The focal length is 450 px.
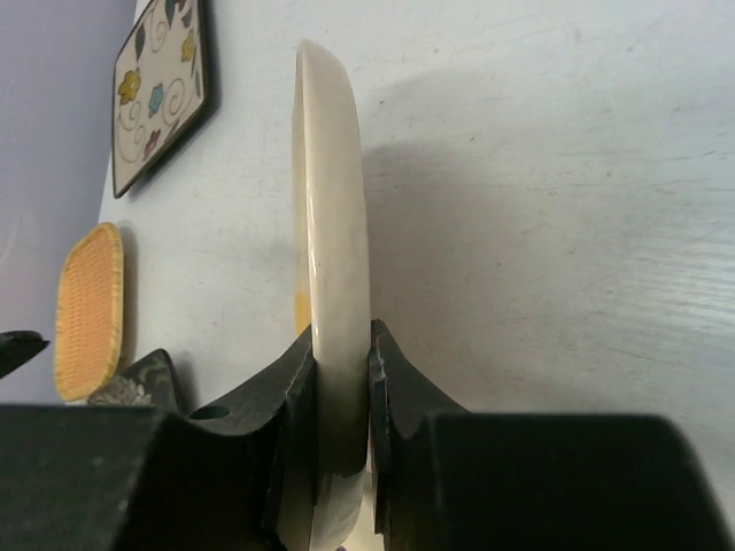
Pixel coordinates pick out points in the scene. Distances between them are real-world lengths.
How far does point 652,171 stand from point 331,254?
152 mm

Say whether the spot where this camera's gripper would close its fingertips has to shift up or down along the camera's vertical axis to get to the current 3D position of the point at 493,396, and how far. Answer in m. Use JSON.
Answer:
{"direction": "down", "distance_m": 0.038}

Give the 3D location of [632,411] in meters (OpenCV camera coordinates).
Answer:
(0.105, 0.051, 0.177)

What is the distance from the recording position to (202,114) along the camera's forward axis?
0.445 meters

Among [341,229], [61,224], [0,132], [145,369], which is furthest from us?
[61,224]

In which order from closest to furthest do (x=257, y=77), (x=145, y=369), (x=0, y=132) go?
(x=257, y=77), (x=145, y=369), (x=0, y=132)

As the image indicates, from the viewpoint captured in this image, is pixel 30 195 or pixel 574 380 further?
pixel 30 195

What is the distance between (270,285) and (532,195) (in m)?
0.202

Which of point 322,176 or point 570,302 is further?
point 570,302

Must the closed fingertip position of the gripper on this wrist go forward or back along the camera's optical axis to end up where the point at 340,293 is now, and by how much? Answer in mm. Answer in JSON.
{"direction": "back", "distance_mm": 44}

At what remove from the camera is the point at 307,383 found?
94 mm

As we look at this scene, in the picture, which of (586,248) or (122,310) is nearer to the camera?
(586,248)

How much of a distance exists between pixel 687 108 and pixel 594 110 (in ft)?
0.116

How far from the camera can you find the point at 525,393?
0.675 feet

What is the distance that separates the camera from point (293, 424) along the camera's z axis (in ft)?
0.252

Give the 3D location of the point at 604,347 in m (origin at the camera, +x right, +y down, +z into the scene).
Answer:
(0.099, 0.027, 0.187)

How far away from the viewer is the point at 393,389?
8.9 cm

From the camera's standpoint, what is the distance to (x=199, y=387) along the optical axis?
39.1 cm

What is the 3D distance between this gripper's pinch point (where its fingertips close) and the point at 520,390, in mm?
102

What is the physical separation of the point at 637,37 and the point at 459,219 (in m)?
0.110

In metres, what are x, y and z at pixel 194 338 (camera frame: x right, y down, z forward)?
(-0.156, 0.050, 0.405)

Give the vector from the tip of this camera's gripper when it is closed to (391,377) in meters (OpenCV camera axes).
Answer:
(0.011, 0.004, -0.054)

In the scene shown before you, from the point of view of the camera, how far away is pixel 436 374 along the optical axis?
0.238 m

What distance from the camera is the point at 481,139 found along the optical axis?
0.775 ft

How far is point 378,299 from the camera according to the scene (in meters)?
0.270

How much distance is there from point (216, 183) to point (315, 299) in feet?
1.130

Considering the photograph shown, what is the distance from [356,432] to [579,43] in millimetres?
205
